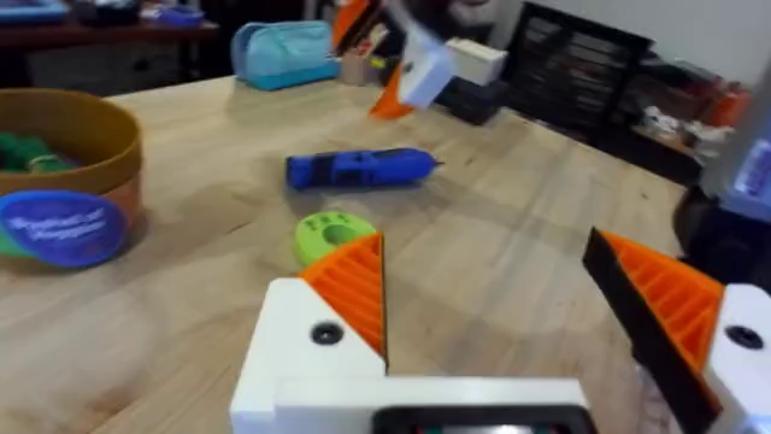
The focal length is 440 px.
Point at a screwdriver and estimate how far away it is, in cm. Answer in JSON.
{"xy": [359, 168], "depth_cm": 52.2}
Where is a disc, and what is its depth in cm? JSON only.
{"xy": [334, 235], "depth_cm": 44.3}
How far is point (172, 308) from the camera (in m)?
0.335
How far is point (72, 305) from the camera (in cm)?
31.7
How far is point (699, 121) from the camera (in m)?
1.391
